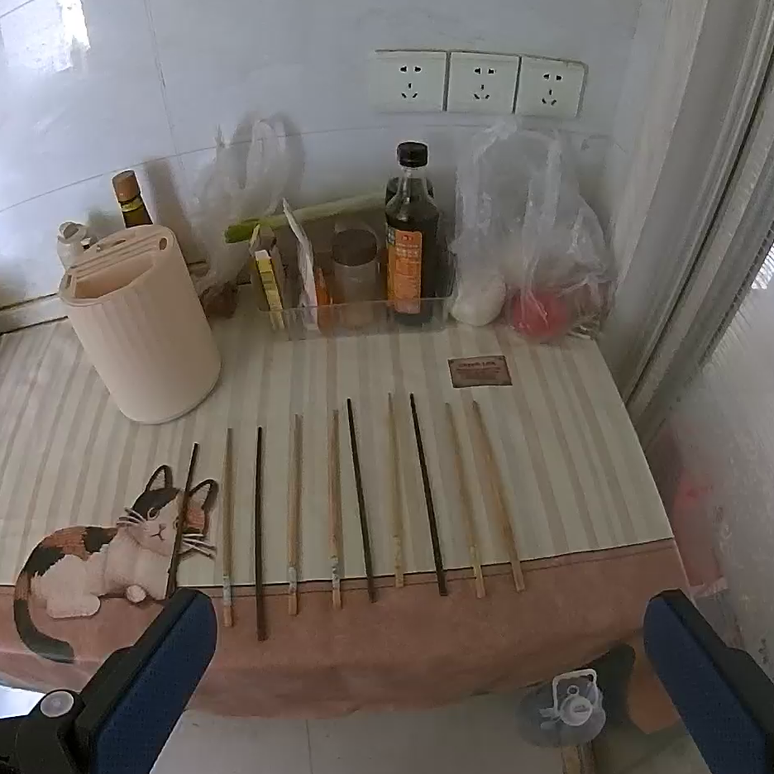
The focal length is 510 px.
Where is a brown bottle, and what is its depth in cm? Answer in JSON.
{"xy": [413, 216], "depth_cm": 54.3}
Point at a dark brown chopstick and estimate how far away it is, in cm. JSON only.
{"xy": [441, 578], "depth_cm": 48.3}
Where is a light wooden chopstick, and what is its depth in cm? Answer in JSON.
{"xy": [477, 418], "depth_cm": 59.6}
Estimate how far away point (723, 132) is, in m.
0.418
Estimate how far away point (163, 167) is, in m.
0.539
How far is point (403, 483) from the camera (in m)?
0.543
